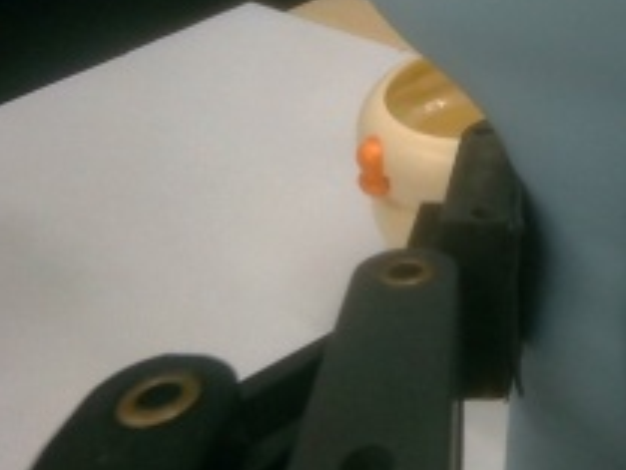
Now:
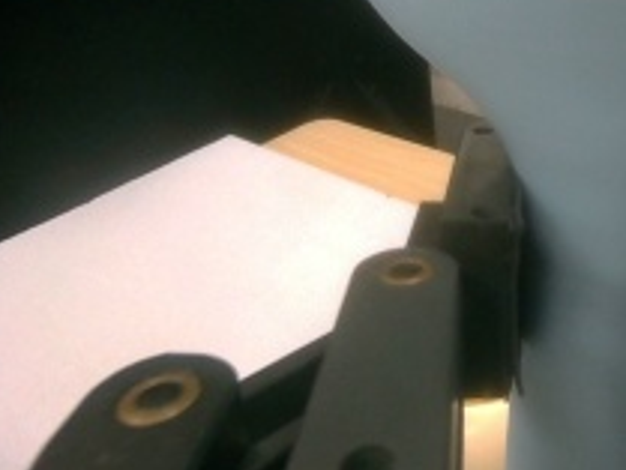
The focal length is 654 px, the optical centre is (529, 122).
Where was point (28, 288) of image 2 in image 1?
[78, 124]
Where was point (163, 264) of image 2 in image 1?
[198, 106]
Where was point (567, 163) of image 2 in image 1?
moved
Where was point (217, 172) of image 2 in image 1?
[240, 34]
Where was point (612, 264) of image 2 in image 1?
moved
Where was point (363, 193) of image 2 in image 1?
[379, 50]
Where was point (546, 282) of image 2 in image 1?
on the gripper
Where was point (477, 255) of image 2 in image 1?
on the gripper
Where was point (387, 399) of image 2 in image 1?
on the gripper
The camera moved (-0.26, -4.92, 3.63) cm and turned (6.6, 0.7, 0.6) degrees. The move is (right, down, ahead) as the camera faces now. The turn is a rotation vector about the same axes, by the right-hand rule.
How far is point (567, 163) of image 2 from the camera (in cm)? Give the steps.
Same point in image 1: it moved, so can't triangulate
Estimated depth ≈ 7.9 cm
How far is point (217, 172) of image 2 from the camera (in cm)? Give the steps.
Same point in image 1: (240, 34)
Lens distortion: small
Corrected for the turn = (240, 34) rotated by (-6.6, -0.7, -0.6) degrees = (232, 113)
Disparity in y = 113 - 172 = -59 px
Pixels from centre = 113 - 122 = -9 px
Depth = (focal length * move down - pixels from centre * move ahead) / disparity = (654 * (-4.92) - (-9) * 3.63) / (-59) = (-3217.68 - (-32.67)) / (-59) = -3185.01 / (-59) = 54.0 cm
